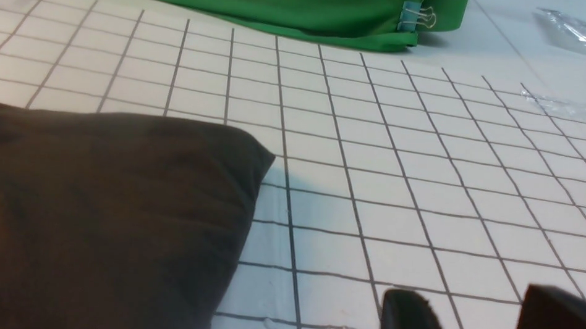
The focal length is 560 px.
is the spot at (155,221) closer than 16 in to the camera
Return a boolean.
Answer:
True
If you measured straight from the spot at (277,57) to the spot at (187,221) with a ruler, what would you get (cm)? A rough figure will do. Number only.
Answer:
33
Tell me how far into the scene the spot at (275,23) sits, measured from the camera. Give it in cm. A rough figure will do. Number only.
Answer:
63
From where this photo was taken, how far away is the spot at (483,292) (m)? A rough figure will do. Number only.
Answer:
0.34
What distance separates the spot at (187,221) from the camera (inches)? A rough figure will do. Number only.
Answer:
11
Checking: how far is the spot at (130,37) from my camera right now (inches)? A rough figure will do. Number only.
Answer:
21
